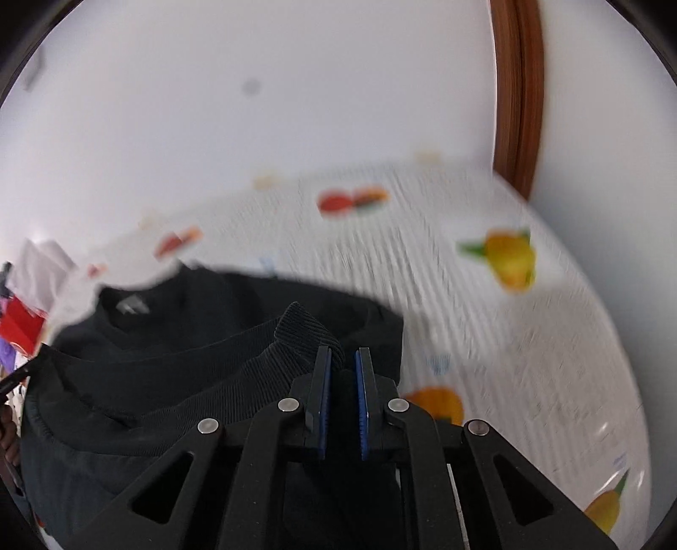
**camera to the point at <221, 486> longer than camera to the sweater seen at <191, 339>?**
No.

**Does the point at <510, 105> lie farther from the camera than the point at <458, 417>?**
Yes.

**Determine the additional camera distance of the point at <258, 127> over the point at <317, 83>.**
~1.4 in.

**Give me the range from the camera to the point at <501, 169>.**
~12.2 in.

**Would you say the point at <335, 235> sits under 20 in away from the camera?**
Yes.

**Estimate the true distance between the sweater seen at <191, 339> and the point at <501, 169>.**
~17.3 in.

